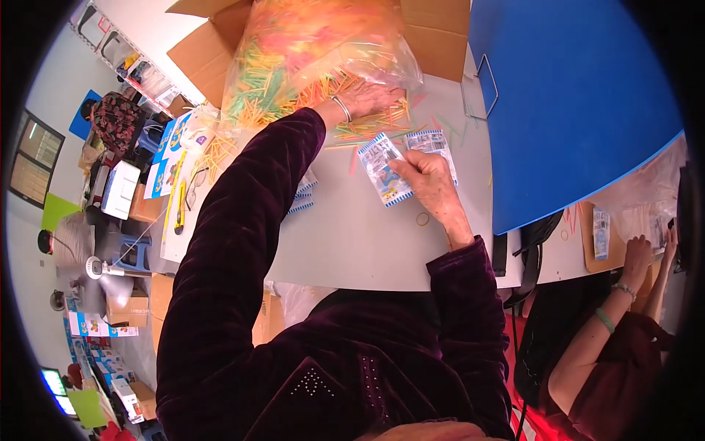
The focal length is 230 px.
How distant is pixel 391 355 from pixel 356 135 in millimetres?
371

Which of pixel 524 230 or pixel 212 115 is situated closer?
pixel 524 230

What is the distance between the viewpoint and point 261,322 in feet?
1.796

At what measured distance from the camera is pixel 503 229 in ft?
0.963

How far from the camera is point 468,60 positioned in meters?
0.408

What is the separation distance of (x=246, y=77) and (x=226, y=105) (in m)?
0.085

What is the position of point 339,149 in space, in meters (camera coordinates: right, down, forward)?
(-0.024, -0.132, 0.413)

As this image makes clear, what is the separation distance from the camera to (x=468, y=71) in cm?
40.0

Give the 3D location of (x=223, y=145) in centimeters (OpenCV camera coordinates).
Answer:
(-32.6, -18.8, 48.5)

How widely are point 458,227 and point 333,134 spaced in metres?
0.291

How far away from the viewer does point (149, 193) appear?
0.837 meters

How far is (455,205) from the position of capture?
0.259 m

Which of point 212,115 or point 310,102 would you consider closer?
point 310,102

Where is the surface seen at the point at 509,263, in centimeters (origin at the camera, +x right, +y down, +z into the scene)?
(26.1, 7.3, 30.1)

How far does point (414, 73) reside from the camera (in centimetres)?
36.0

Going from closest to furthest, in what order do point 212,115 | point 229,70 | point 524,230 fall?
point 524,230, point 229,70, point 212,115

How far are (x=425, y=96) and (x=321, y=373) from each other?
1.614 feet

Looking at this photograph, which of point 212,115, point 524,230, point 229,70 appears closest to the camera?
point 524,230

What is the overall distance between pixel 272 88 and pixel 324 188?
0.814 feet

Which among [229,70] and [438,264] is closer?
[438,264]

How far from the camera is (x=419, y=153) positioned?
0.284 meters

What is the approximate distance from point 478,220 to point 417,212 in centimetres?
10.8

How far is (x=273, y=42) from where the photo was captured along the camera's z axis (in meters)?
0.383
